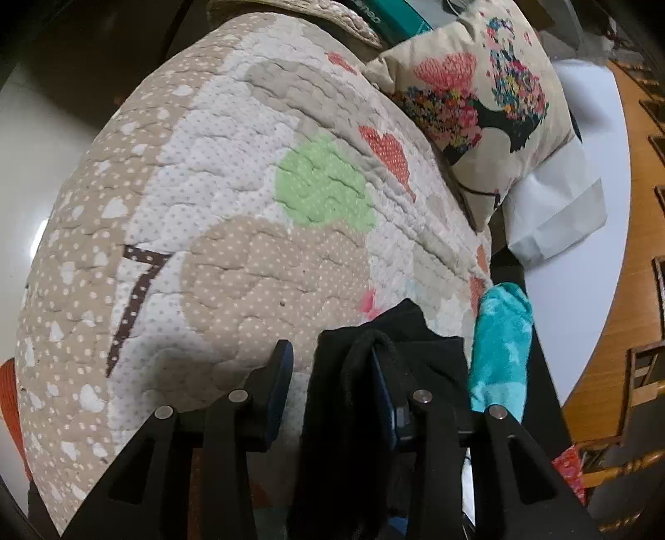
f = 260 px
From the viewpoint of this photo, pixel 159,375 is 8.9 centimeters away.
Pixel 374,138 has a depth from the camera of 22.9 centimeters.
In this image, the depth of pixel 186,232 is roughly 10.6 centimeters.
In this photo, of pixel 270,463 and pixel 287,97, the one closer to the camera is pixel 270,463.
